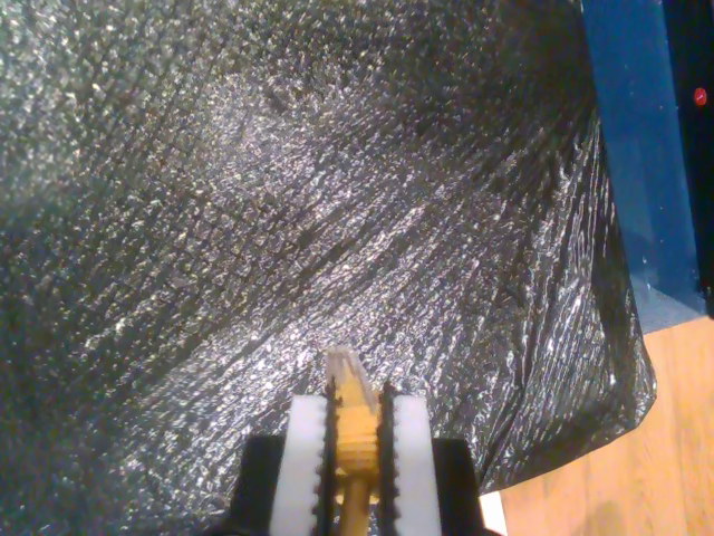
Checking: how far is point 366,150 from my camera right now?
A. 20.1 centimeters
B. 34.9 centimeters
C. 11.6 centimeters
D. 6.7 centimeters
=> B.
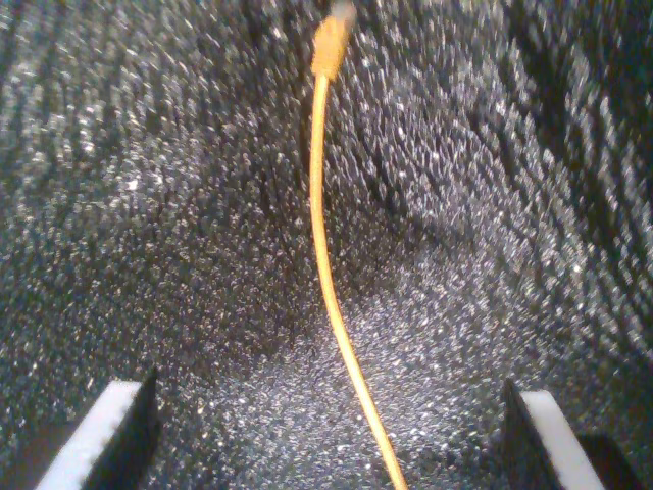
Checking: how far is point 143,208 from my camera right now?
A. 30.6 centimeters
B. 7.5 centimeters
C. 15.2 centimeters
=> A.
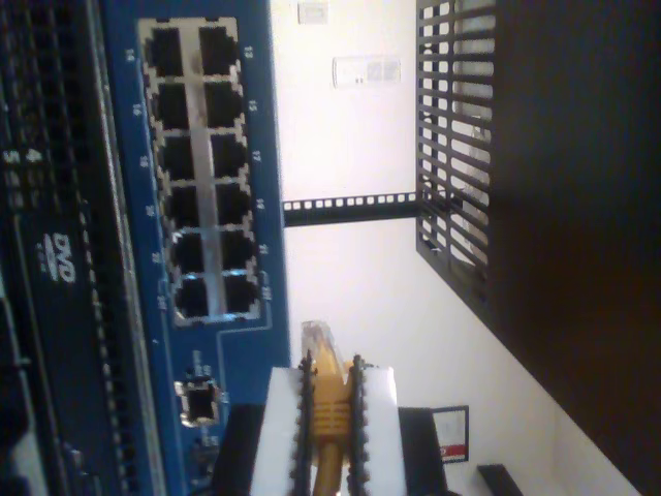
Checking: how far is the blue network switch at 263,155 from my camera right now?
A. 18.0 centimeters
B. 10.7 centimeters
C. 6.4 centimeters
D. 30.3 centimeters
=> A.
